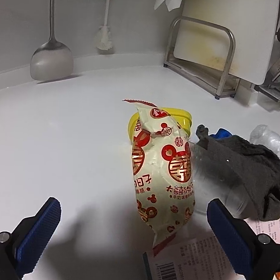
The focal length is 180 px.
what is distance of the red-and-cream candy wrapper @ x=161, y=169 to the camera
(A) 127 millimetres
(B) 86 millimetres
A
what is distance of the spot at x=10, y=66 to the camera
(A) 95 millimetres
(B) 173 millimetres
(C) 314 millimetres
C
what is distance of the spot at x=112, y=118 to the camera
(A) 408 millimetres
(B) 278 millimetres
B
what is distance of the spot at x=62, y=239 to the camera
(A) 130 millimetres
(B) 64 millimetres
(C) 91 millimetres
A
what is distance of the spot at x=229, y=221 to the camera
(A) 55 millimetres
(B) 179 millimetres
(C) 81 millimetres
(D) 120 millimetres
C
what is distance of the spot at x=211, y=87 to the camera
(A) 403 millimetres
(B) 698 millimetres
A
